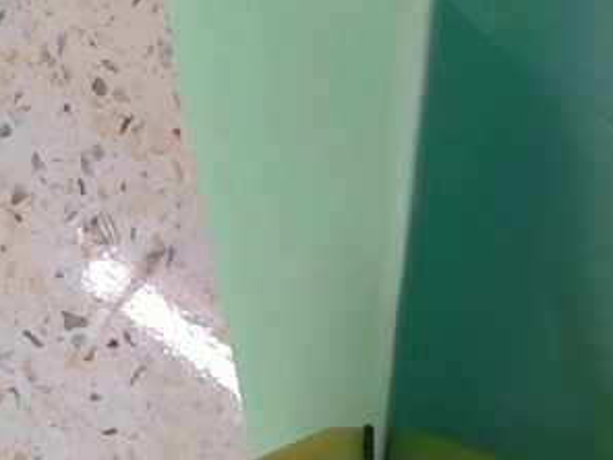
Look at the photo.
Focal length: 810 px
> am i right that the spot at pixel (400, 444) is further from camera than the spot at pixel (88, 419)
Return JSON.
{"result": false}
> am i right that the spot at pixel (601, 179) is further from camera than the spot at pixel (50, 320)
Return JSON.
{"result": false}
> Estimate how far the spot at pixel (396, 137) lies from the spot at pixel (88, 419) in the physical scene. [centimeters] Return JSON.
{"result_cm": 5.9}
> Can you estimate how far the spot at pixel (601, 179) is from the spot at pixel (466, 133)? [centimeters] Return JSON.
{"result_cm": 1.6}
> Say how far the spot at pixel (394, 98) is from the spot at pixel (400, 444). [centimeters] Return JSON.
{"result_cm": 4.1}
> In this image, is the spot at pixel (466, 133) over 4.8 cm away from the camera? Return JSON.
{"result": true}
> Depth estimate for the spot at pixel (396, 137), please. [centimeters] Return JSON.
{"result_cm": 10.0}
